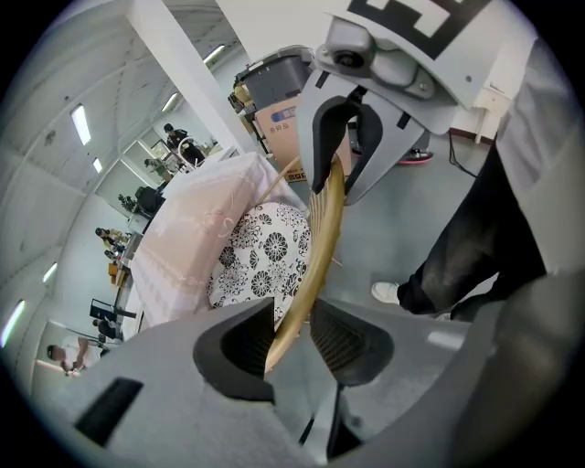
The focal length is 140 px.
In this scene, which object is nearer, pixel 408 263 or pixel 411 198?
pixel 408 263

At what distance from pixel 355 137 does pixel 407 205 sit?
0.83 metres

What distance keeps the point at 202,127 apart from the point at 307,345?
19.272ft

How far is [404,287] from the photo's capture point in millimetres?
482

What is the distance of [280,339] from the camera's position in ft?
0.27

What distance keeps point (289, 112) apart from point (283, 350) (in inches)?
45.20

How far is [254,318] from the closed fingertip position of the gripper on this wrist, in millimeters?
54

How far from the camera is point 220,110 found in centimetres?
90.3

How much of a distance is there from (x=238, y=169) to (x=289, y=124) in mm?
749

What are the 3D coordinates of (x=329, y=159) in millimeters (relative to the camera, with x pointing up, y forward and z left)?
(70, 124, -36)

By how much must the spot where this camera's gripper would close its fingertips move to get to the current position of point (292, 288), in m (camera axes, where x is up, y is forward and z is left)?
(-0.078, 0.192, 0.008)

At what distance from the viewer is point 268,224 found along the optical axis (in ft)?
1.54

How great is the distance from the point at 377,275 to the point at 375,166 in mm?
757

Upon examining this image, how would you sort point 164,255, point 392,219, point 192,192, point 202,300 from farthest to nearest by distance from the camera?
point 392,219 → point 192,192 → point 164,255 → point 202,300

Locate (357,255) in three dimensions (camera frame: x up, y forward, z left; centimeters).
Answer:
(-14.6, 76.8, -38.5)

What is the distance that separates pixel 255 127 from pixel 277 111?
6.886ft

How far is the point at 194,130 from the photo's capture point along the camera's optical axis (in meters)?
3.52

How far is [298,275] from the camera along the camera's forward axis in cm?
30.9

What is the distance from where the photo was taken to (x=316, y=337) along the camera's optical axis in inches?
3.49

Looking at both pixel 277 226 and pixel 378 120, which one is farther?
pixel 277 226

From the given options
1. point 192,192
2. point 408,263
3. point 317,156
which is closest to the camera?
point 317,156

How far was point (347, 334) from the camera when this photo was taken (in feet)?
0.18

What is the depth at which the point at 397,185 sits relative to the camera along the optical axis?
888 mm

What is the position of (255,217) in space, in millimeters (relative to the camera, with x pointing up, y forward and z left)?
(52, 503, 140)

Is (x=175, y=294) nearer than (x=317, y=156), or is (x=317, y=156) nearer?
(x=317, y=156)

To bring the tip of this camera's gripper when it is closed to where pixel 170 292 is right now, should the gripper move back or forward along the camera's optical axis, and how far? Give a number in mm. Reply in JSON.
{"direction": "forward", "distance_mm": 137}

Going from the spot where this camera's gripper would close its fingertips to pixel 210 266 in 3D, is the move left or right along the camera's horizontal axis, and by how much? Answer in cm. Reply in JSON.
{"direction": "left", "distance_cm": 21.5}
